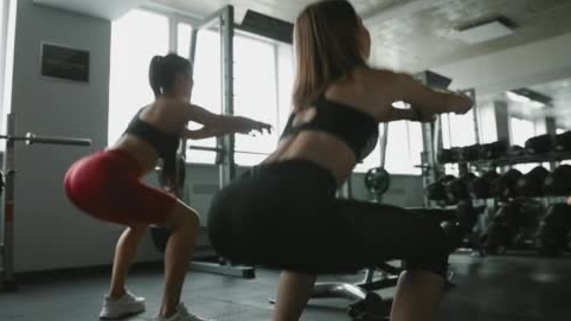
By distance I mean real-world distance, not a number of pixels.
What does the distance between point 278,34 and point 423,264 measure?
9.65 ft

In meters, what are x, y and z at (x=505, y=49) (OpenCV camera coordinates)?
(3.05, -1.54, 6.46)

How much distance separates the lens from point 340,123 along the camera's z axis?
3.08 ft

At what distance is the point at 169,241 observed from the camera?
170cm

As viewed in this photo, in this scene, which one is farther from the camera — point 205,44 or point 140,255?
point 205,44

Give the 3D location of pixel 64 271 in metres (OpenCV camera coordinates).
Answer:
(-1.72, 0.87, 3.65)

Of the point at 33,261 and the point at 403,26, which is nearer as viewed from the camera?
the point at 33,261

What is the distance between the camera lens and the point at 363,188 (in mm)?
6752

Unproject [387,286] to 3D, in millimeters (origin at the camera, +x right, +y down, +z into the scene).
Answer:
(575, 704, 2654)

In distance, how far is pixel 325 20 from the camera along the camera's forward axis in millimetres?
1055

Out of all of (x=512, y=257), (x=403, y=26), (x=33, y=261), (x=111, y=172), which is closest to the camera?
(x=111, y=172)

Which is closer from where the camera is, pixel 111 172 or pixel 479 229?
pixel 111 172

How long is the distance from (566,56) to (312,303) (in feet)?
17.6

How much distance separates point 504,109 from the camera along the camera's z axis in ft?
26.8

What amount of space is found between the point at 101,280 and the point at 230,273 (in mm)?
953

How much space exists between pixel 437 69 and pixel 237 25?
14.5 ft

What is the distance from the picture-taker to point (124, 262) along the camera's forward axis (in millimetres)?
2010

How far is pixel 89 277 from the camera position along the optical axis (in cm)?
359

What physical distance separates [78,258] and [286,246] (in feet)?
11.1

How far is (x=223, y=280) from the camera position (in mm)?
3303

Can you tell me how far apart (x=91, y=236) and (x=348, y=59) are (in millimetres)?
3392

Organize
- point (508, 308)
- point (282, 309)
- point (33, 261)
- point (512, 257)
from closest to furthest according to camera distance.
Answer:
1. point (282, 309)
2. point (508, 308)
3. point (33, 261)
4. point (512, 257)

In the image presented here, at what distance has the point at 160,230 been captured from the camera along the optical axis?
3.82 metres
